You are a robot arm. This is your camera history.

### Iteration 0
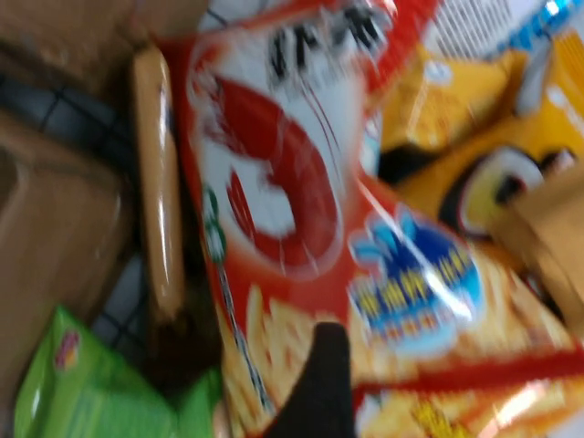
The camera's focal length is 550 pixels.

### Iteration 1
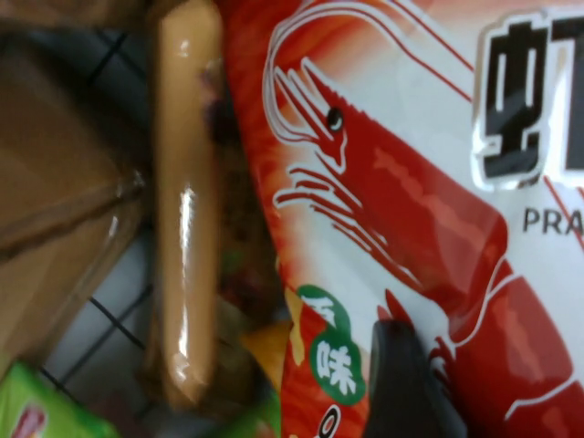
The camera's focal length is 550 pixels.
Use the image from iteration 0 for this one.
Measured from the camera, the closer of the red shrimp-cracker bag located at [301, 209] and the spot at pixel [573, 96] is the red shrimp-cracker bag located at [301, 209].
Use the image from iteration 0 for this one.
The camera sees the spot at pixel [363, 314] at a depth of 21 cm.
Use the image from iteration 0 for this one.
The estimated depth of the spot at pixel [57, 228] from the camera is 24 cm.
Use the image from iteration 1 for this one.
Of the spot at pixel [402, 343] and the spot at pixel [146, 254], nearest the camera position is the spot at pixel [402, 343].
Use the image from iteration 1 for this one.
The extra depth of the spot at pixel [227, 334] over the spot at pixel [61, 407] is 5 cm.
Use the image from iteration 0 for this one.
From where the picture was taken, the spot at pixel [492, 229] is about 25 cm away.
